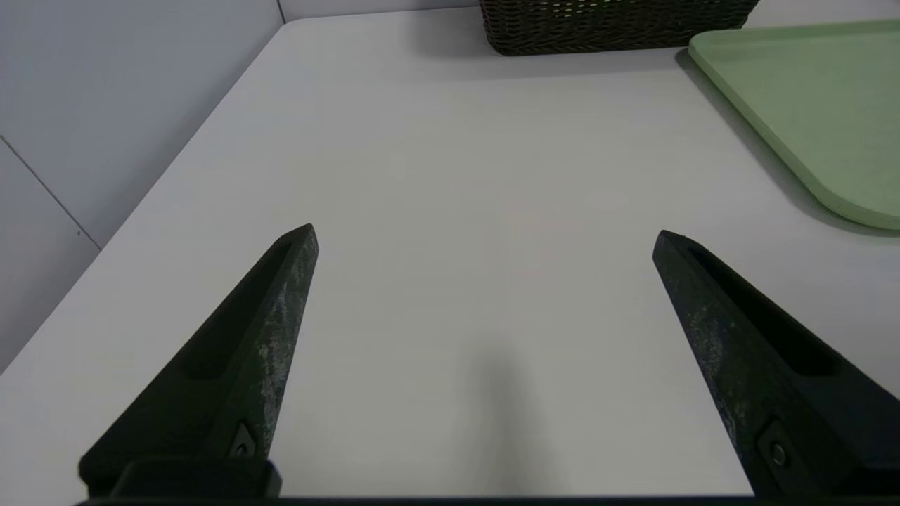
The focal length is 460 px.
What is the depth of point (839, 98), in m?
0.33
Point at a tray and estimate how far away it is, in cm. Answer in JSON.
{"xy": [807, 78], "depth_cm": 35.8}
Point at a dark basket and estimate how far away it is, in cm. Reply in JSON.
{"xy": [532, 27], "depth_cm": 40.5}
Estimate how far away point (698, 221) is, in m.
0.26
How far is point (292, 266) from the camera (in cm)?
10.3
